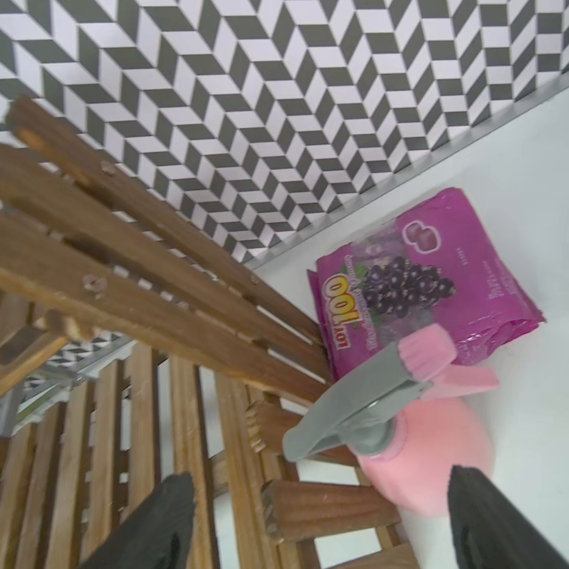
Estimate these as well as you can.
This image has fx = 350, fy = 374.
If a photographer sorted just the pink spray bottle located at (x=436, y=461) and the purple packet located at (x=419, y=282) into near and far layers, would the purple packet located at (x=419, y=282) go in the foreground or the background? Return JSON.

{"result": "the background"}

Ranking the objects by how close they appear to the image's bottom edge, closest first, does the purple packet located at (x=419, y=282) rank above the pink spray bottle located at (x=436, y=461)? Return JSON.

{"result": "no"}

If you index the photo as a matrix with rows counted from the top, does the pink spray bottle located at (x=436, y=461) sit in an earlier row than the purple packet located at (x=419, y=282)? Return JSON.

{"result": "no"}

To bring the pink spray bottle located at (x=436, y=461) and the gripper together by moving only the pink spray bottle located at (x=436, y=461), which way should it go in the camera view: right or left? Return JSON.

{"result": "left"}

